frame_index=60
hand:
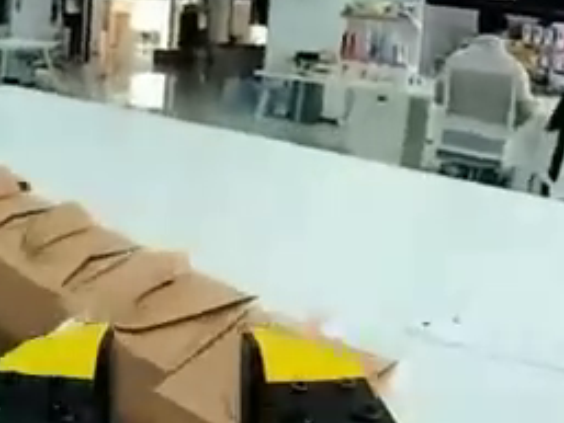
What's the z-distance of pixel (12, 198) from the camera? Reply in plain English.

About 36.4 cm from the camera.

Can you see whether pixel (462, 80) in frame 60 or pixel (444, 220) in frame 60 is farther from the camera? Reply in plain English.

Pixel (462, 80) in frame 60 is deeper.

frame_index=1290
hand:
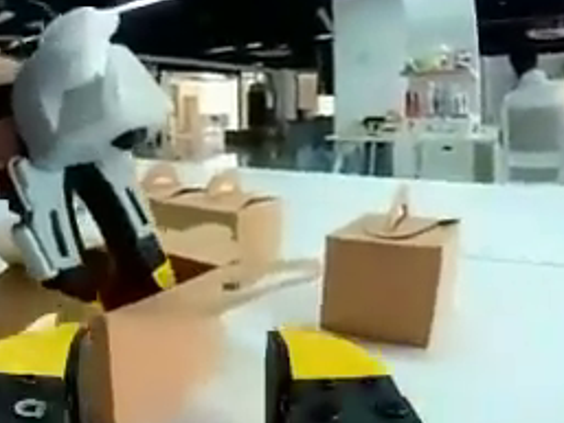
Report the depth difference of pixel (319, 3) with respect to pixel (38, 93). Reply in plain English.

Roughly 515.3 cm.

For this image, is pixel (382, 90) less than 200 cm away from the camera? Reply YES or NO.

NO.

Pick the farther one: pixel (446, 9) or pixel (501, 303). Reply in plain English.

Pixel (446, 9) is farther.

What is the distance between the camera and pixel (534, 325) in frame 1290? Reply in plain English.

35.9 cm or so.

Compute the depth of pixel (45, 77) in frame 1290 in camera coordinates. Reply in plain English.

Estimated at 21.0 cm.

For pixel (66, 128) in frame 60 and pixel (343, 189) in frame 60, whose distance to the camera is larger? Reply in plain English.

Pixel (66, 128) in frame 60, by depth.

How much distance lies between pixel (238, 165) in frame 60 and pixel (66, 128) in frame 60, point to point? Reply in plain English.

44.4 cm

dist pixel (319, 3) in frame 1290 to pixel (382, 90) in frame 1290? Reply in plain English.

140.9 cm

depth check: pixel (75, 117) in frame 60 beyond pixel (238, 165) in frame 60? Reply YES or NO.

YES.

